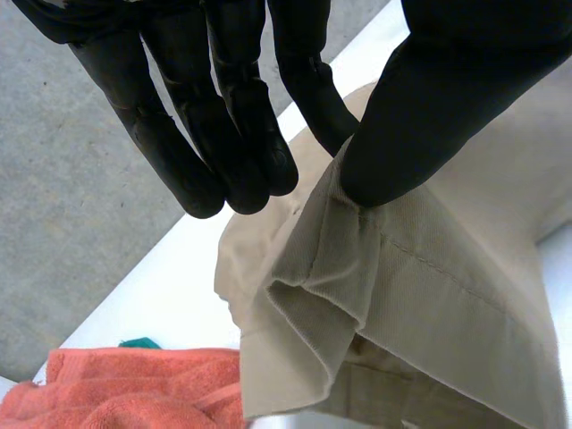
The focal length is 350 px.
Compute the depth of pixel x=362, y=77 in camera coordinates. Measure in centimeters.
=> around 61.8 cm
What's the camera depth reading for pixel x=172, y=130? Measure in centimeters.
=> around 11.9 cm
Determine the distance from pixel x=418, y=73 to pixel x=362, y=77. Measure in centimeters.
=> around 60.0 cm
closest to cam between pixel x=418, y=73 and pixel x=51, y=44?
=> pixel x=418, y=73
